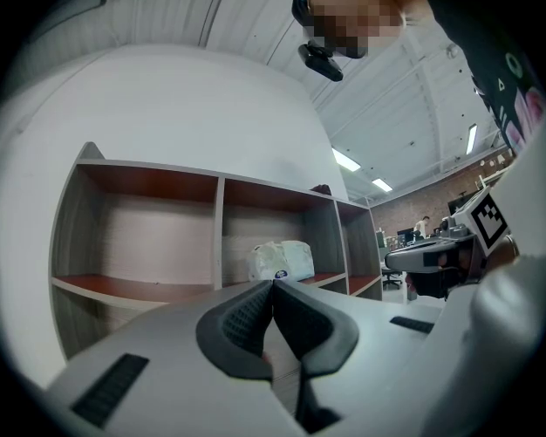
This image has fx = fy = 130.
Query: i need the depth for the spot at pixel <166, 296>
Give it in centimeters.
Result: ~16.7 centimeters
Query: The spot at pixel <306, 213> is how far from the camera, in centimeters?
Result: ~45.6 centimeters
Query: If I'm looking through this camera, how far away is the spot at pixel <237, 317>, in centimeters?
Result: ~6.5 centimeters
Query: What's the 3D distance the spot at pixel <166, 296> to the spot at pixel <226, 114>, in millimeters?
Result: ~606 millimeters
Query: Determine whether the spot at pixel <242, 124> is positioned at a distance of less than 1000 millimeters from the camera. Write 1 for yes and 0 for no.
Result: 1
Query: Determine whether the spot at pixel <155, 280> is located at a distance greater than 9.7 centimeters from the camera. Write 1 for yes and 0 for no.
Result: 1
